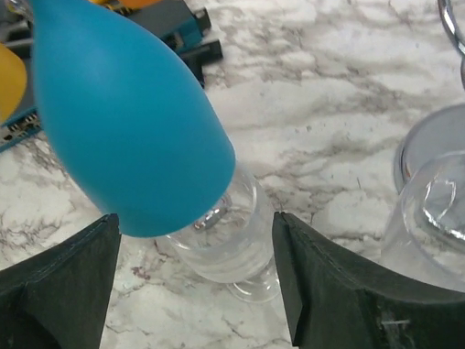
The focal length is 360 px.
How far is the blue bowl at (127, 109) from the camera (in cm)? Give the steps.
Actual span ≈ 6.4 cm
Opposite edges: (43, 129), (161, 41)
Span in the image = √((161 − 43)² + (129 − 41)²) = 147 px
Depth = focal length × actual span ÷ span in the image = 360 × 6.4 ÷ 147 = 15.7 cm
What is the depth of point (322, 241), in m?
0.110
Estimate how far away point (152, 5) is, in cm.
49.6
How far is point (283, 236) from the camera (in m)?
0.127
